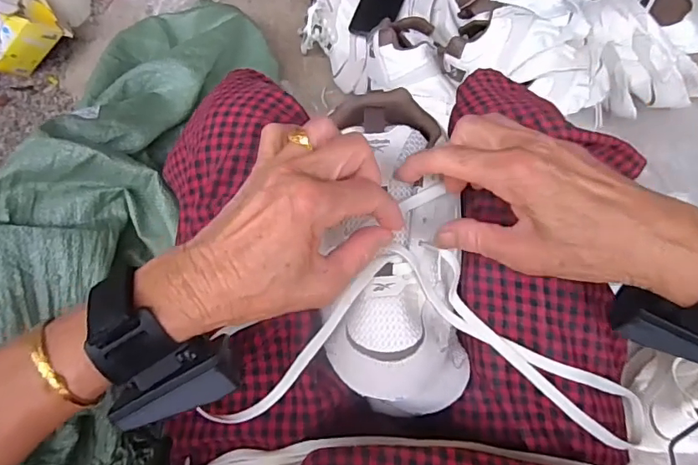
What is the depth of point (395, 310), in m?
0.335
